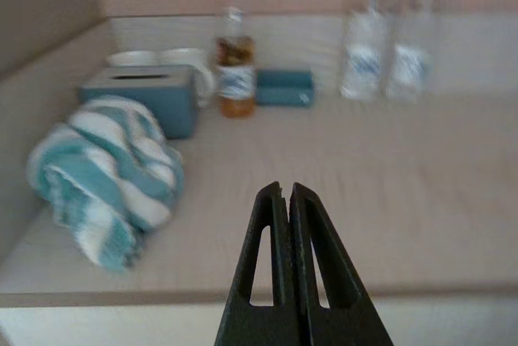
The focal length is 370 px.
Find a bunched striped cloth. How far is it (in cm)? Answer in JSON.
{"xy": [103, 178], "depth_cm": 37.6}
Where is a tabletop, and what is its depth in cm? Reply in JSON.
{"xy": [343, 187], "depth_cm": 48.4}
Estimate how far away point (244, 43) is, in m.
0.596
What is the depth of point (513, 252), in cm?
39.0
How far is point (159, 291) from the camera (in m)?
0.355
